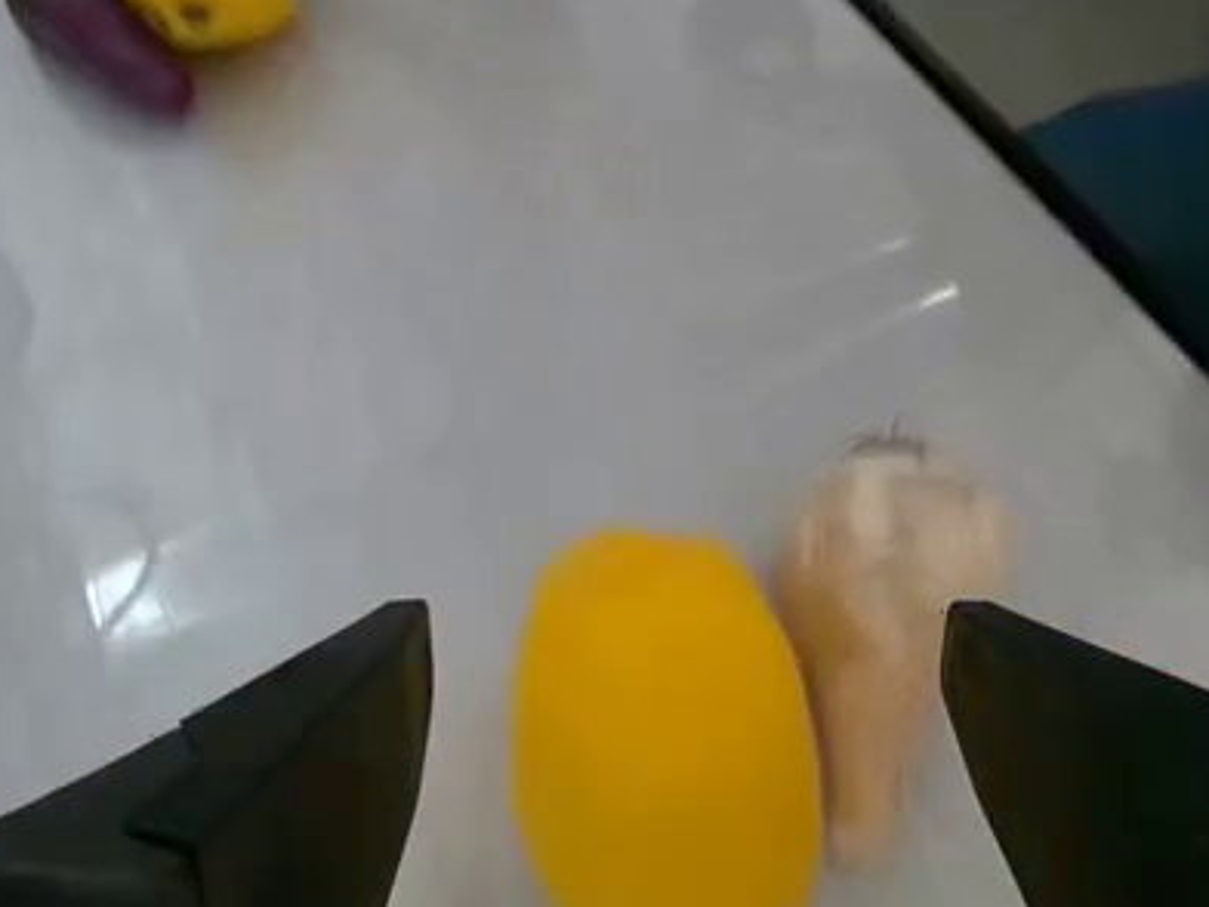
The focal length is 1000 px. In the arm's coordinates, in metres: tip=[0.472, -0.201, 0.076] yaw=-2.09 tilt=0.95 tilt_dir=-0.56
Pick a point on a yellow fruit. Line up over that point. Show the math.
Yellow fruit: pixel (664, 763)
Spot straight below the gripper: (677, 729)
Error right in the image ≈ -0.002 m
Error up in the image ≈ -0.005 m
Image right, in the arm's axes = (cos(yaw), sin(yaw)) = (cos(-2.09), sin(-2.09)) = (-0.496, -0.868)
Image up, in the arm's axes = (-sin(yaw), cos(yaw)) = (0.868, -0.496)
Move = error right · image right + error up · image up = -0.002 · (-0.496, -0.868) + (-0.005) · (0.868, -0.496) = (-0.003, 0.004) m
Target = tip + move = (0.472, -0.201) + (-0.003, 0.004) = (0.469, -0.197) m
Length of the move = √((-0.003)² + 0.004²) = 0.005 m
Lined up before moving (within 0.02 m)? 0.005 < 0.02, so yes
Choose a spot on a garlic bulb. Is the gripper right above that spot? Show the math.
Garlic bulb: pixel (883, 630)
Spot straight below the gripper: (677, 729)
Error right in the image ≈ 0.033 m
Error up in the image ≈ 0.020 m
Image right, in the arm's axes = (cos(yaw), sin(yaw)) = (cos(-2.09), sin(-2.09)) = (-0.496, -0.868)
Image up, in the arm's axes = (-sin(yaw), cos(yaw)) = (0.868, -0.496)
Move = error right · image right + error up · image up = 0.033 · (-0.496, -0.868) + 0.020 · (0.868, -0.496) = (0.001, -0.039) m
Target = tip + move = (0.472, -0.201) + (0.001, -0.039) = (0.473, -0.240) m
Length of the move = √(0.001² + (-0.039)²) = 0.039 m
Lined up (within 0.02 m)? 0.039 ≥ 0.02, so no
